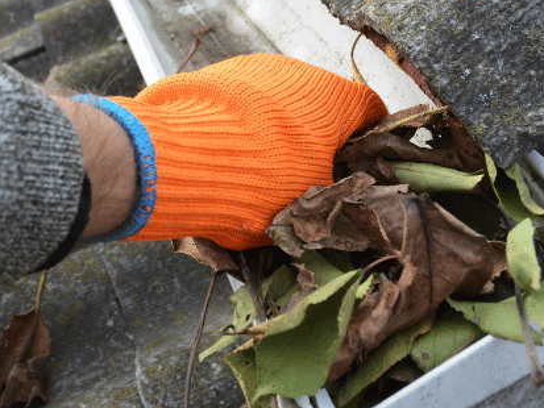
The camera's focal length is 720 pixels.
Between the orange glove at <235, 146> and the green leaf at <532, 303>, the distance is 7.3 inches.
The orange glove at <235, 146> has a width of 4.5 inches.
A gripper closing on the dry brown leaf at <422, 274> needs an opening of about 4.1 inches.
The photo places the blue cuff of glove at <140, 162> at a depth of 15.7 inches.
